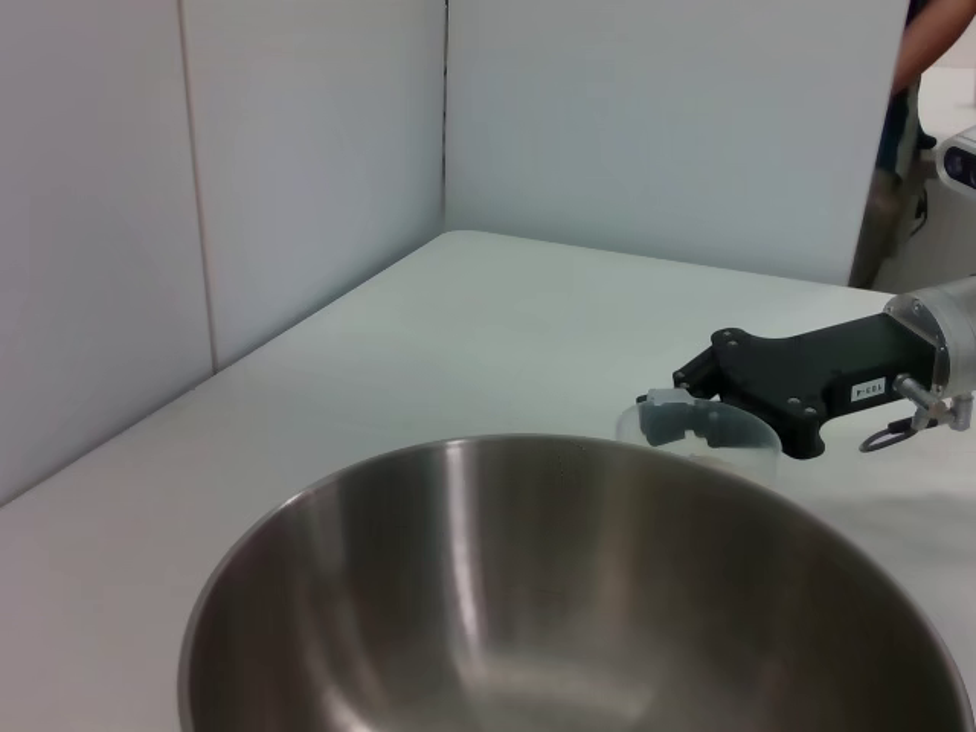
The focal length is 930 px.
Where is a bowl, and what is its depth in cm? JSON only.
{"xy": [485, 583], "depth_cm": 36.7}
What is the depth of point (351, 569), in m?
0.340
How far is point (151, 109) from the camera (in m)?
0.520
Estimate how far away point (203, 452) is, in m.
0.532
